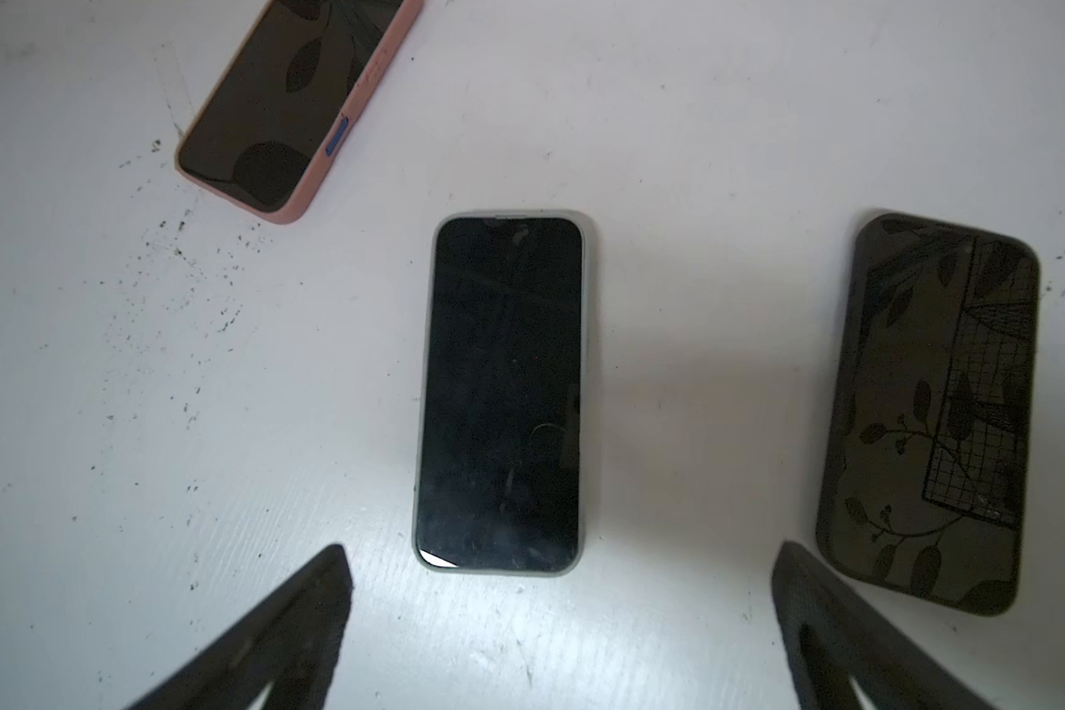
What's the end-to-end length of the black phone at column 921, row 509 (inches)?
6.0 inches
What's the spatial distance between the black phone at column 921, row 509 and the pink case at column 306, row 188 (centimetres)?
31.4 centimetres
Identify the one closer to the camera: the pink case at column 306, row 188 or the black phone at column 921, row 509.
the black phone
